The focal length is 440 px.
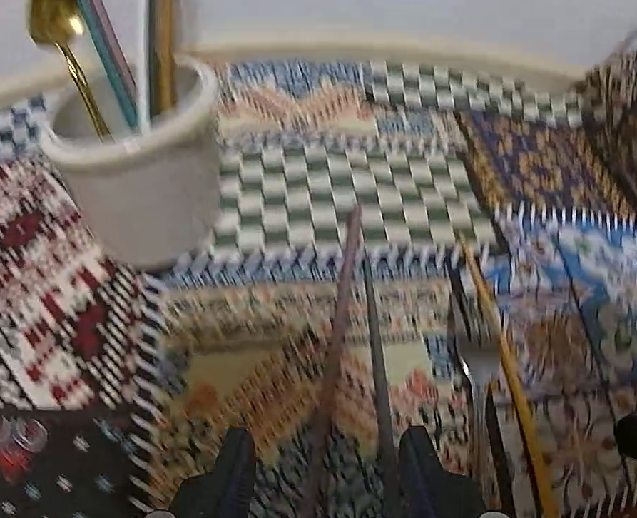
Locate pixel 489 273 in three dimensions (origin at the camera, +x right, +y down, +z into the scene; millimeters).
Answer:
(104, 7, 255)

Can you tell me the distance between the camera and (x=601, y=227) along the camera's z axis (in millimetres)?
295

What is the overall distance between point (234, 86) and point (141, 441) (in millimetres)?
274

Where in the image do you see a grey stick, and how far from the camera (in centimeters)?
(385, 440), 19.1 centimeters

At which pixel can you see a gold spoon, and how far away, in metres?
(56, 18), 0.178 metres

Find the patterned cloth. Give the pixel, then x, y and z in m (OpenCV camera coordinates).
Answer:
[41,312], at (-0.162, 0.025, 0.219)

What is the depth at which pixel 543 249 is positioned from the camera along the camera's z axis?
26.9 centimetres

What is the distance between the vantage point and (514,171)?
0.319 metres

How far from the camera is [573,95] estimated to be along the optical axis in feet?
1.215

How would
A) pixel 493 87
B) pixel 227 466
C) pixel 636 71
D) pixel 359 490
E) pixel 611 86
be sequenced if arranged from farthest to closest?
pixel 493 87 → pixel 611 86 → pixel 636 71 → pixel 359 490 → pixel 227 466

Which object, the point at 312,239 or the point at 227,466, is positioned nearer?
the point at 227,466

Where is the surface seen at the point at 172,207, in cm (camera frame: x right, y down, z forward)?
(-7.3, -2.7, 21.1)

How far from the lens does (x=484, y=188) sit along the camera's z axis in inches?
11.87

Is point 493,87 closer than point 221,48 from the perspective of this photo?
No

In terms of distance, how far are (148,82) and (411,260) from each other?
18.1cm

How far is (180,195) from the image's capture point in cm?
20.9

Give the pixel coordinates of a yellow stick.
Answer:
[506, 369]

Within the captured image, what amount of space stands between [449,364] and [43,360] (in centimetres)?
22.0

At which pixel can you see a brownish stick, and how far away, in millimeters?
(327, 397), 202 millimeters

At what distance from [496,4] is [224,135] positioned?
0.267m

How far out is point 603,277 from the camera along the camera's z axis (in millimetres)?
260

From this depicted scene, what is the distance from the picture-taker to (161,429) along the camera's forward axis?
187mm
